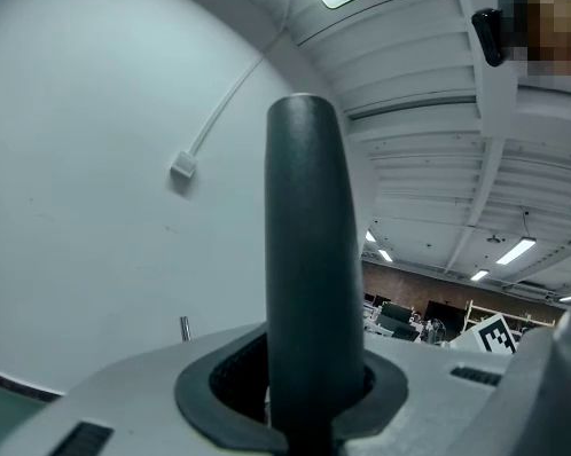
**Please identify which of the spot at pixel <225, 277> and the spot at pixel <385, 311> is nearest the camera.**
Of the spot at pixel <225, 277> and the spot at pixel <385, 311>, the camera is closer to the spot at pixel <225, 277>.

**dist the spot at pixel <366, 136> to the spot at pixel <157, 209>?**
The distance from the spot at pixel <366, 136> to the spot at pixel <157, 209> is 177 cm.

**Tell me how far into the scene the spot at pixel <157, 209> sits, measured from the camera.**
The distance between the lens and the spot at pixel <157, 209> is 62 cm.

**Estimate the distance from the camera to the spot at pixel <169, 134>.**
The spot at pixel <169, 134> is at a depth of 61 cm.

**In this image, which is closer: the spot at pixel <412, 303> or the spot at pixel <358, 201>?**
Between the spot at pixel <412, 303> and the spot at pixel <358, 201>, the one closer to the camera is the spot at pixel <358, 201>.

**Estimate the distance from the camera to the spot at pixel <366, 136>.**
Along the camera's viewing axis, the spot at pixel <366, 136> is 150 cm out.

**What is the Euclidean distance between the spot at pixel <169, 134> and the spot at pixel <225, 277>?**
The distance of the spot at pixel <169, 134> from the spot at pixel <225, 277> is about 72 cm.

